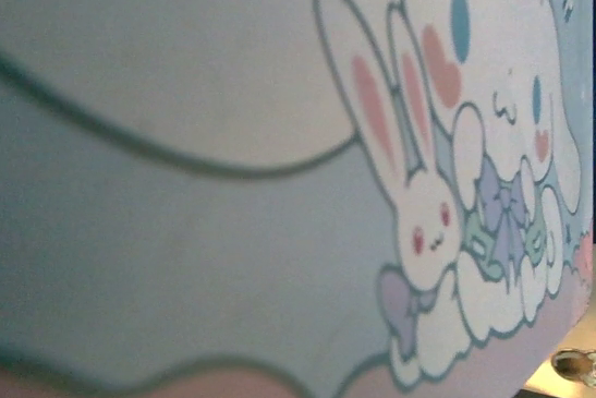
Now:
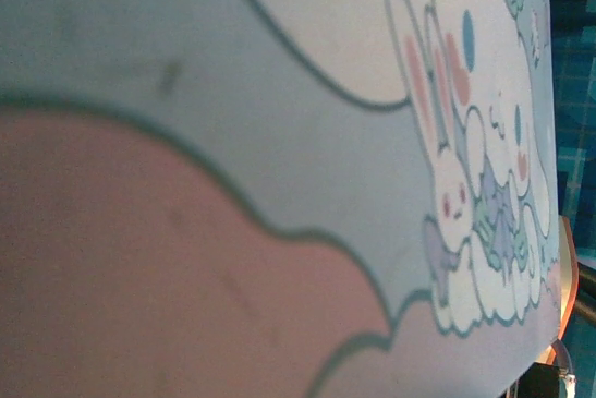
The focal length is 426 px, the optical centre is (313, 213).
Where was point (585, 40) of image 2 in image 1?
out of view
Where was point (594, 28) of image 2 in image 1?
out of view
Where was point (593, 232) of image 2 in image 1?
out of view
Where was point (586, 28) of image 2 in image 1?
out of view
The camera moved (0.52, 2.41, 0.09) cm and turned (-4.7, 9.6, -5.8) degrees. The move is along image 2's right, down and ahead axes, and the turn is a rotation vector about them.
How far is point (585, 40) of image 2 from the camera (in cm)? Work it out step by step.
In image 1: out of view, so can't triangulate
Depth: about 58.3 cm
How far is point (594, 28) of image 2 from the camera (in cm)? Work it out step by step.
In image 1: out of view, so can't triangulate
Depth: about 58.0 cm
